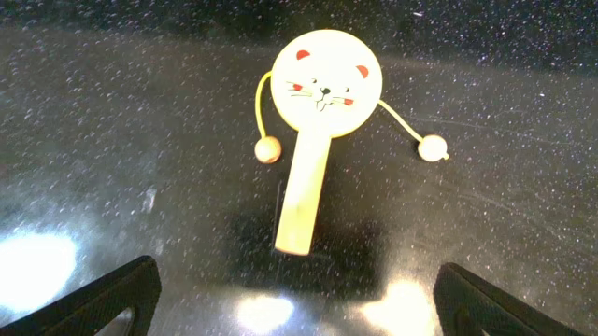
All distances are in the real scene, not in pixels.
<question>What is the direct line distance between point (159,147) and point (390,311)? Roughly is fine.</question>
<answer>Looks like 13 cm.</answer>
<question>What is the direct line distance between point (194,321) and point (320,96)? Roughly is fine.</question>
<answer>Looks like 12 cm.</answer>
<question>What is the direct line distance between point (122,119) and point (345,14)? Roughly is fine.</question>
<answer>Looks like 12 cm.</answer>
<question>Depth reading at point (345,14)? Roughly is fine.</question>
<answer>15 cm, roughly.</answer>
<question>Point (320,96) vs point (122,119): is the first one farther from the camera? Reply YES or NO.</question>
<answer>NO</answer>
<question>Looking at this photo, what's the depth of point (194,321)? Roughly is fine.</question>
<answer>Roughly 14 cm from the viewpoint.</answer>
